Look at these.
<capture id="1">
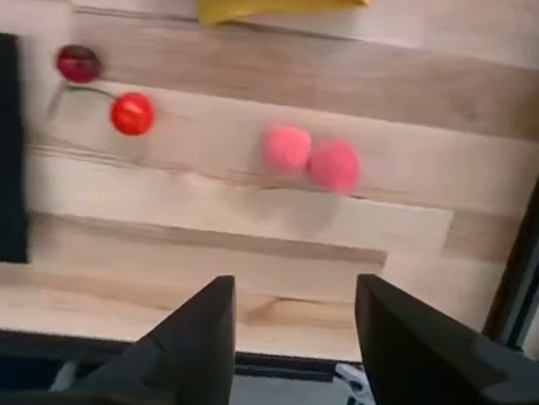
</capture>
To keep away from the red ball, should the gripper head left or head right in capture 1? right
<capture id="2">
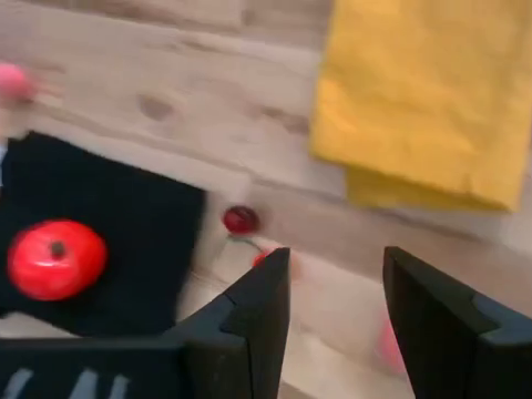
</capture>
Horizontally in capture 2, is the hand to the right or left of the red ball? right
